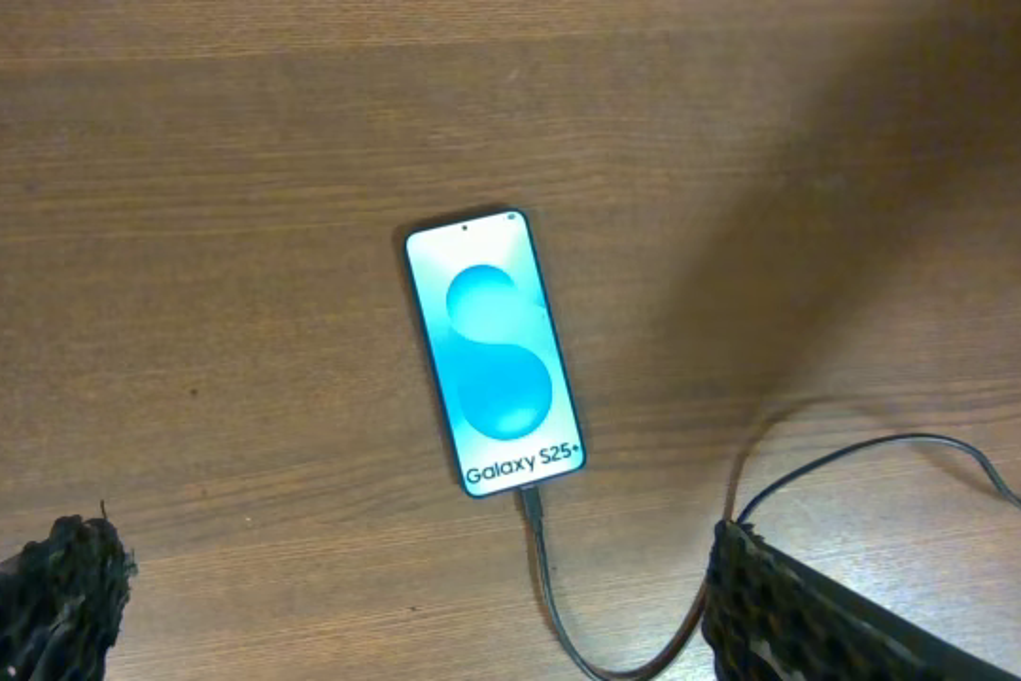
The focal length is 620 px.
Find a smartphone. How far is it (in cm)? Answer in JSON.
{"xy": [471, 256], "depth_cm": 35.8}
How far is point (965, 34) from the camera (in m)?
0.417
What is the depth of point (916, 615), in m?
0.391
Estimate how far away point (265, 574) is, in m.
0.345
